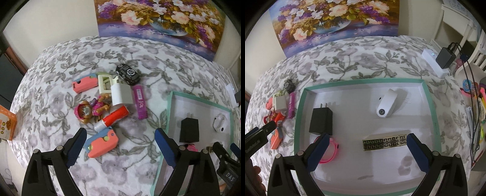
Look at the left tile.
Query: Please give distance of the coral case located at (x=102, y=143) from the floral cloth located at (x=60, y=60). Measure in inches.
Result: 15 in.
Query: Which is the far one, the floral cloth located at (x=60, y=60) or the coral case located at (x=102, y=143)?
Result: The floral cloth.
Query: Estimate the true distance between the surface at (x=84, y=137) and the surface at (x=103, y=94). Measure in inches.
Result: 4 in.
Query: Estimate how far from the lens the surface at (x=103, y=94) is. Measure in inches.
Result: 8 in.
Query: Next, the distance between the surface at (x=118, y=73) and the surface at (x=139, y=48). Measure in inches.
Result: 6 in.
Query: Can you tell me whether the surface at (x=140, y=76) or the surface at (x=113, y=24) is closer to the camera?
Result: The surface at (x=140, y=76).
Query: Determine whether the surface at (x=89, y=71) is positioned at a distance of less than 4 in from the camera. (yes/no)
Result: No.
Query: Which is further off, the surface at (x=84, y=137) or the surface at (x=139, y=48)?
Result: The surface at (x=139, y=48).
